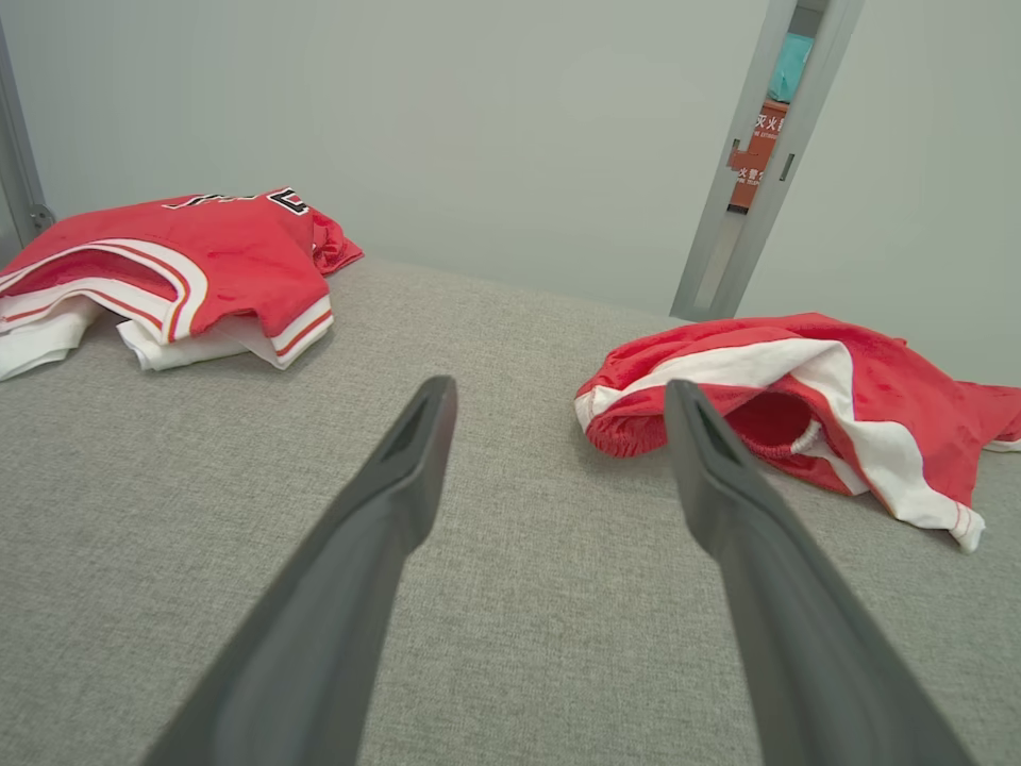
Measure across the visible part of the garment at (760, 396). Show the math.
Physical size ≈ 24.6 cm
Edges: (608, 355), (978, 455)
Size in pixels = √((978 - 608)² + (455 - 355)²) = 383 px
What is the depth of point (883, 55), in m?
0.607
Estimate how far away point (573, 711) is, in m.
0.180
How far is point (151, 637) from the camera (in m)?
0.177
